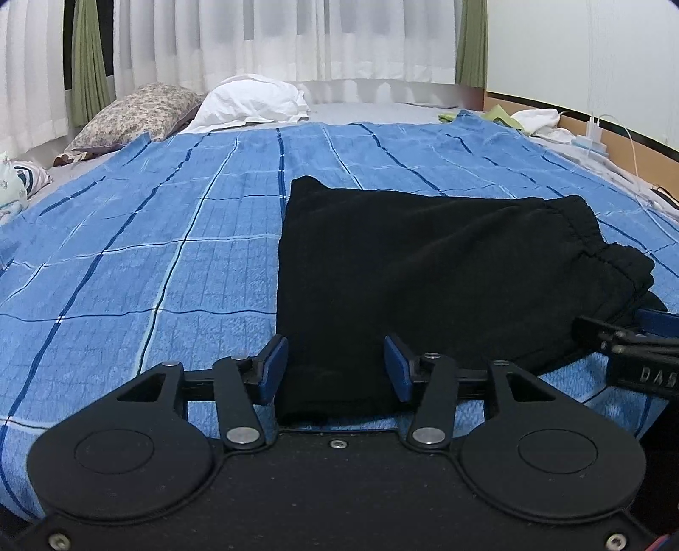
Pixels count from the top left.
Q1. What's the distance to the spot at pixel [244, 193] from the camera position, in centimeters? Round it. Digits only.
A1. 39

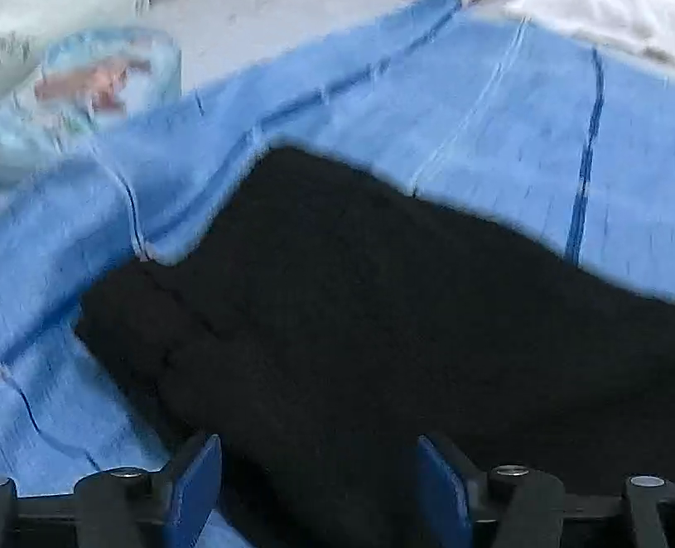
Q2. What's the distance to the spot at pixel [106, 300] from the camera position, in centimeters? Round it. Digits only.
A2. 22

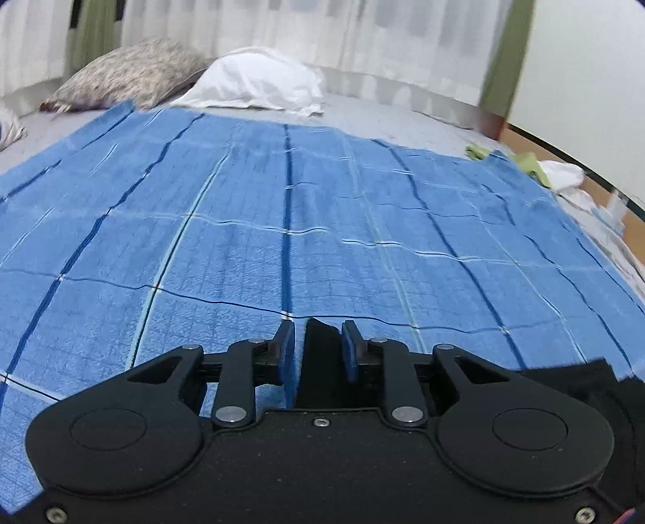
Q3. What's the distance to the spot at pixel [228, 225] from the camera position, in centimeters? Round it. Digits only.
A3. 29

